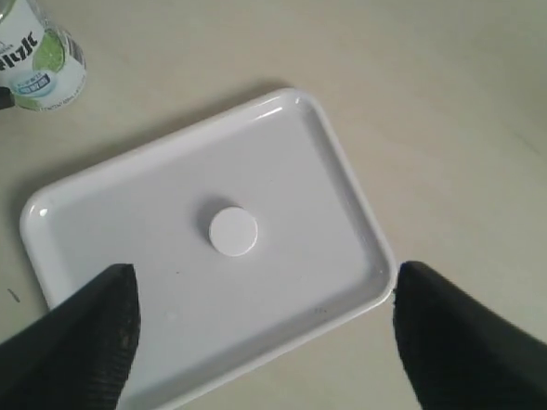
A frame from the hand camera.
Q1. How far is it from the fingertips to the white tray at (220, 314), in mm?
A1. Around 267 millimeters.

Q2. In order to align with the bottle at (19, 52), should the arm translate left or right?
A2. Left.

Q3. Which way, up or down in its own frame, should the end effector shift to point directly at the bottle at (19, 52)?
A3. Up.

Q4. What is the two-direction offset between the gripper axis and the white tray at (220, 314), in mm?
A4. Left by 34 millimeters; down by 166 millimeters.

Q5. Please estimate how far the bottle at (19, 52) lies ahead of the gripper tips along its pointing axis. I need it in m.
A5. Around 0.200 meters.

